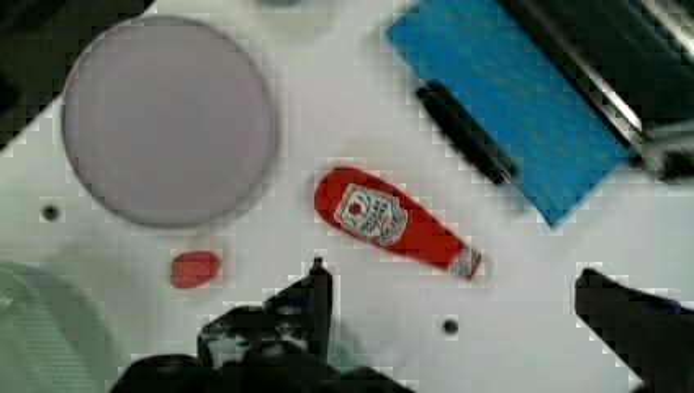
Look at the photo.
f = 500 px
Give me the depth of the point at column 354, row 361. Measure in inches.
22.9 inches
